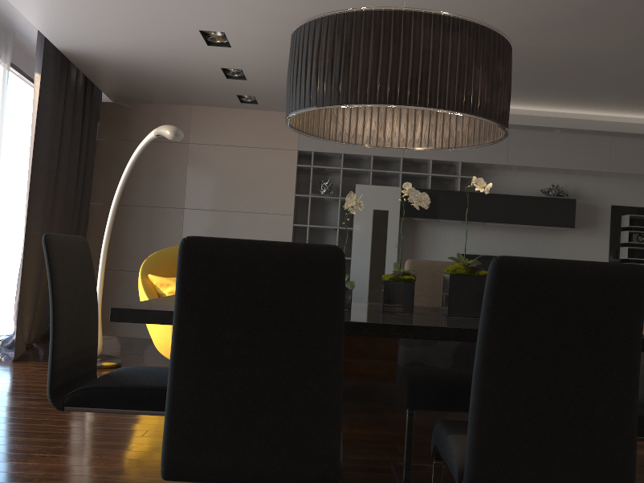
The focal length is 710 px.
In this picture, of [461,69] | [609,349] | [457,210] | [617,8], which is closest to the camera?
[609,349]

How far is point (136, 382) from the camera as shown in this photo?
2.38 m

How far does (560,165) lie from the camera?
24.7 feet

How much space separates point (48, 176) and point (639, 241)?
610 centimetres

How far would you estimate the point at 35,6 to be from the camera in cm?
483

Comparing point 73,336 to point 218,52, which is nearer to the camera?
point 73,336

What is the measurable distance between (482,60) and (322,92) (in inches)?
20.5

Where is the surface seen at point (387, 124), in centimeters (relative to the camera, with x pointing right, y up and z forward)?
(23, 41, 247)

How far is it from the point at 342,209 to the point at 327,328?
635cm

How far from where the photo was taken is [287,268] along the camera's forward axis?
1581 millimetres

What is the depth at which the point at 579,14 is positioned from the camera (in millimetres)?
4128

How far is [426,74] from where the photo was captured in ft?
7.04

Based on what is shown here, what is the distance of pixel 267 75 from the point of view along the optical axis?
20.1 feet

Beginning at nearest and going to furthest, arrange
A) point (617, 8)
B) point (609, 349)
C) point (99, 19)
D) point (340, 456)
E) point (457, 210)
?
point (609, 349) < point (340, 456) < point (617, 8) < point (99, 19) < point (457, 210)

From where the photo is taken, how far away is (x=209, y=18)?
4788 millimetres

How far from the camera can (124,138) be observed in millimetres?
7749

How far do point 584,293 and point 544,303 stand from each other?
92 millimetres

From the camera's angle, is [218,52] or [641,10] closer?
[641,10]

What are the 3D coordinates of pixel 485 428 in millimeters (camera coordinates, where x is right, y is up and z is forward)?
(377, -433, 1615)

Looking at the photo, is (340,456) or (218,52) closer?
(340,456)

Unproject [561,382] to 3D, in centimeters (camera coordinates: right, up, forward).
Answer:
(55, -33, 160)

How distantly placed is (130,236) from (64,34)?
8.88 ft

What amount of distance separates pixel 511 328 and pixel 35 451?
2.50 m
